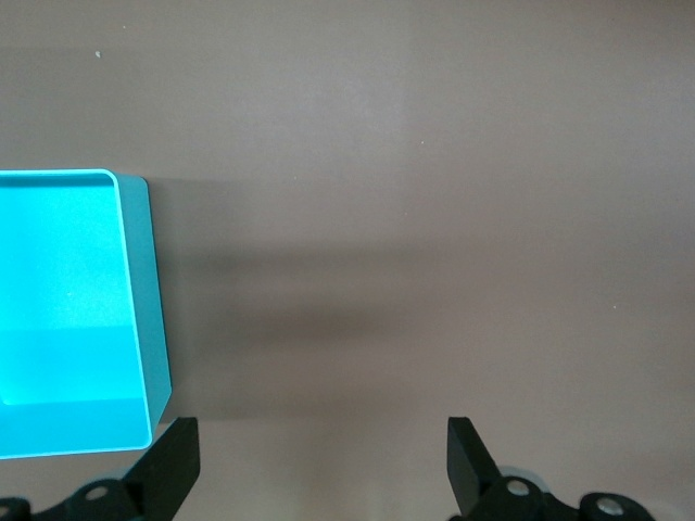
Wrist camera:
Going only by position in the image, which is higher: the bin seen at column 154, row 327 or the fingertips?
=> the bin seen at column 154, row 327
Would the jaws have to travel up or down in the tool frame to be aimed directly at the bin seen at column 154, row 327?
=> down
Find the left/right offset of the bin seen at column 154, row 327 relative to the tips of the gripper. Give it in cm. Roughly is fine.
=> 23 to the left
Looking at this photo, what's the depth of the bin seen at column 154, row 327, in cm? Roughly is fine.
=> 52
